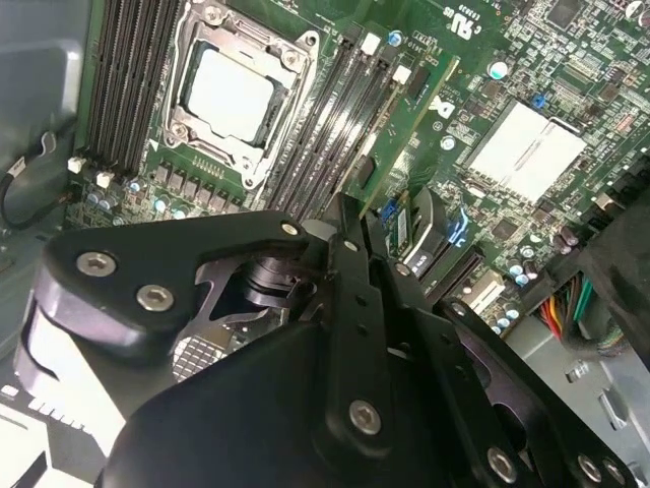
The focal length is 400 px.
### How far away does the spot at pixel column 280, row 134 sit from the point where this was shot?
approx. 0.239 m

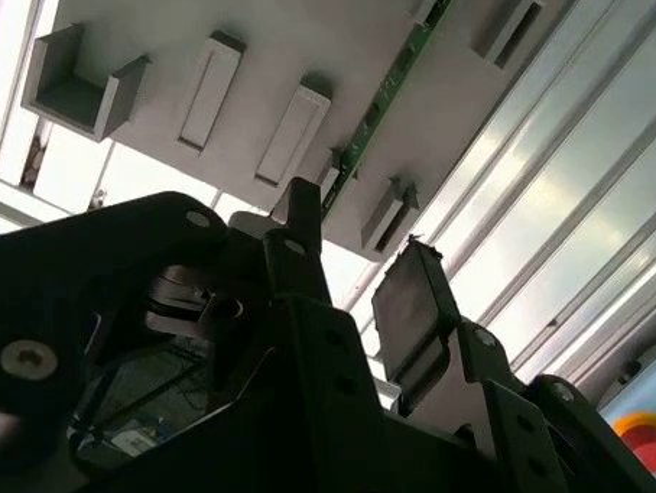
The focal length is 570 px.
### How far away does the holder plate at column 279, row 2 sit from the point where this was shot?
approx. 0.267 m

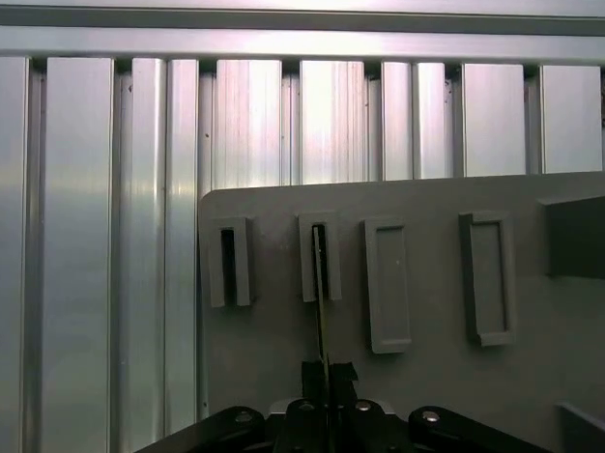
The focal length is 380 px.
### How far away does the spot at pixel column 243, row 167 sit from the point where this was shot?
approx. 0.182 m

